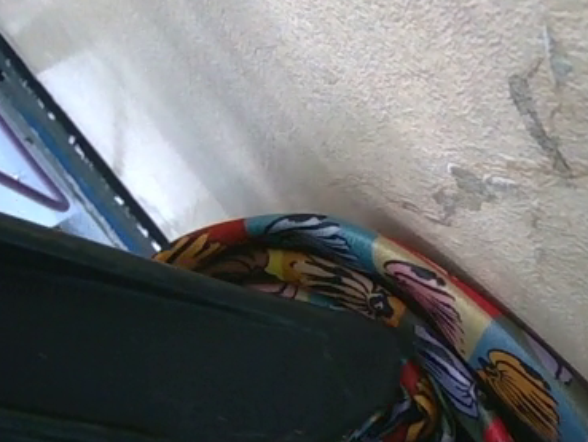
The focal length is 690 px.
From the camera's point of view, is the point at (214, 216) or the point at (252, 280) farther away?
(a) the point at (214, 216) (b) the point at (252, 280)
a
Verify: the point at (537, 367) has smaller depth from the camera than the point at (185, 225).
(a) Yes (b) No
a
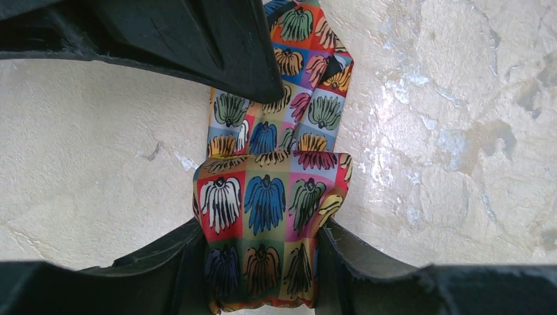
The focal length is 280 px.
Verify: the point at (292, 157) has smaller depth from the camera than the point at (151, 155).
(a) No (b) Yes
b
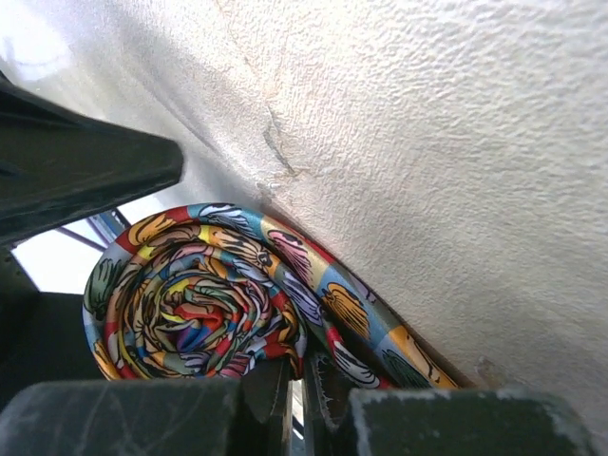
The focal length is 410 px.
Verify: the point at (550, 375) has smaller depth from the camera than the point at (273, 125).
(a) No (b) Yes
b
